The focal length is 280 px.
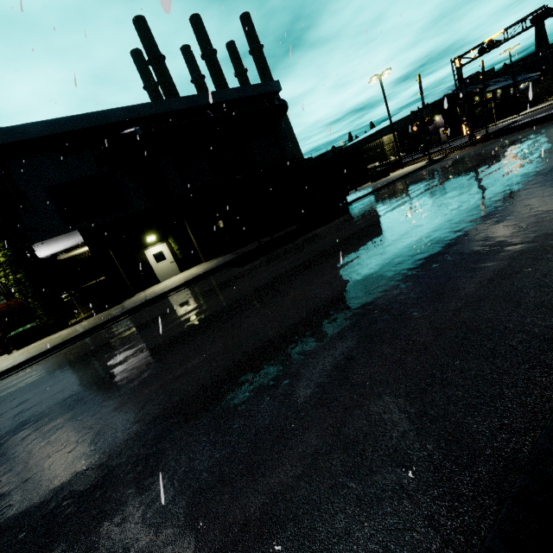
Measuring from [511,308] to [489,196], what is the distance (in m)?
7.38

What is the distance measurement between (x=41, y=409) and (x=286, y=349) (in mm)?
6663

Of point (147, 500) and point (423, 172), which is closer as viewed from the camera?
point (147, 500)

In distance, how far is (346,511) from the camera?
7.63ft

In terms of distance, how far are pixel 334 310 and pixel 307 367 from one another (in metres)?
1.79

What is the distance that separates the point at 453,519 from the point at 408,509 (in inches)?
11.9

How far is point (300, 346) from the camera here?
5.02 meters

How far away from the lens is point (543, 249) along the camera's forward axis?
4.96m

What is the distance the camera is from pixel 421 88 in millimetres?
24906

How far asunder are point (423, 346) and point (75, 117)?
2034 centimetres

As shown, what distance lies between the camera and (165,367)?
6.41 metres

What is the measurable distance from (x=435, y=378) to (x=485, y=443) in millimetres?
883

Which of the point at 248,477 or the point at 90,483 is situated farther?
the point at 90,483

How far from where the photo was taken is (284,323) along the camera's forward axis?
20.3 ft

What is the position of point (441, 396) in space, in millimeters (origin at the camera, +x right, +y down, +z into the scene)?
(1782, 1296, 2994)

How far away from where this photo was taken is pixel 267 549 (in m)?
2.28

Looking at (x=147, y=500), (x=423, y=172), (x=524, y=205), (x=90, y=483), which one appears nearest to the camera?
(x=147, y=500)

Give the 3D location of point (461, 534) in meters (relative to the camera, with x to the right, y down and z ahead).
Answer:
(1.29, 1.80, 1.93)

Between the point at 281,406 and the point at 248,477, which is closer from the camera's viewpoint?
the point at 248,477

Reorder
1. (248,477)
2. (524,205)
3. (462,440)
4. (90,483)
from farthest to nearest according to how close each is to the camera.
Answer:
(524,205), (90,483), (248,477), (462,440)

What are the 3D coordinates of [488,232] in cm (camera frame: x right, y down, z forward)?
(502, -103, 654)

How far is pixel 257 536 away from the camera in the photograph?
2408mm

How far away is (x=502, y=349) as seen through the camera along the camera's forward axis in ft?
10.7
